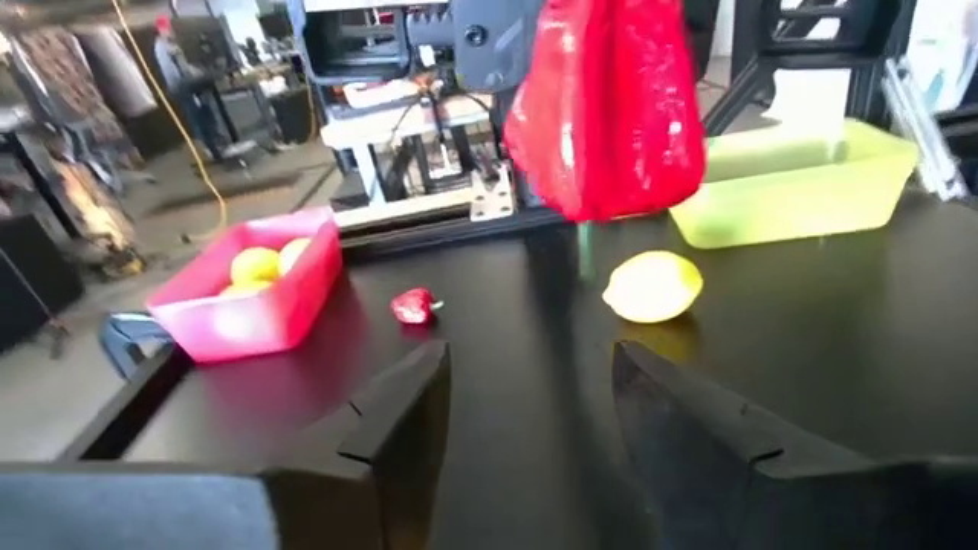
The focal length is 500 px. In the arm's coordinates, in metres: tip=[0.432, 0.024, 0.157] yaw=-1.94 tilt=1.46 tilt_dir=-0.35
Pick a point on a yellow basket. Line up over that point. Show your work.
Yellow basket: at (796, 185)
Going straight down, the gripper lands: below the picture
Gap right in the picture ~ 0.224 m
Gap up in the picture ~ 0.306 m
Picture right, in the arm's axes = (cos(yaw), sin(yaw)) = (cos(-1.94), sin(-1.94)) = (-0.361, -0.933)
Picture up, in the arm's axes = (-sin(yaw), cos(yaw)) = (0.933, -0.361)
Move = gap right * picture right + gap up * picture up = 0.224 * (-0.361, -0.933) + 0.306 * (0.933, -0.361) = (0.205, -0.319) m
New position = tip + move = (0.432, 0.024) + (0.205, -0.319) = (0.637, -0.295) m
Length of the move = sqrt(0.205**2 + (-0.319)**2) = 0.379 m
Already lined up (within 0.02 m)? 0.379 >= 0.02, so no
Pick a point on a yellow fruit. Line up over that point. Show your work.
Yellow fruit: at (653, 289)
Going straight down, the gripper lands: below the picture
Gap right in the picture ~ 0.082 m
Gap up in the picture ~ 0.228 m
Picture right, in the arm's axes = (cos(yaw), sin(yaw)) = (cos(-1.94), sin(-1.94)) = (-0.361, -0.933)
Picture up, in the arm's axes = (-sin(yaw), cos(yaw)) = (0.933, -0.361)
Move = gap right * picture right + gap up * picture up = 0.082 * (-0.361, -0.933) + 0.228 * (0.933, -0.361) = (0.183, -0.159) m
New position = tip + move = (0.432, 0.024) + (0.183, -0.159) = (0.615, -0.135) m
Length of the move = sqrt(0.183**2 + (-0.159)**2) = 0.242 m
Already lined up (within 0.02 m)? 0.242 >= 0.02, so no
